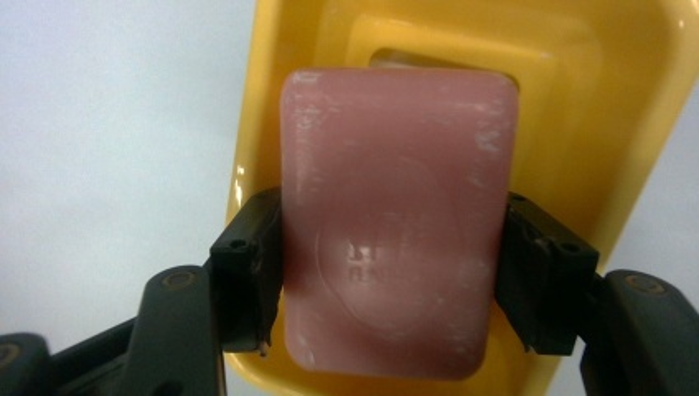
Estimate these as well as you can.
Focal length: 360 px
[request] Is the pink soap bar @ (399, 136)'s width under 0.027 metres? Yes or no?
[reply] No.
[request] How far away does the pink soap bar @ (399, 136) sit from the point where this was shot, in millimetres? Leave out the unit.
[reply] 66
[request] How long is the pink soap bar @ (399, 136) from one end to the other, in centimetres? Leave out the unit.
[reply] 6
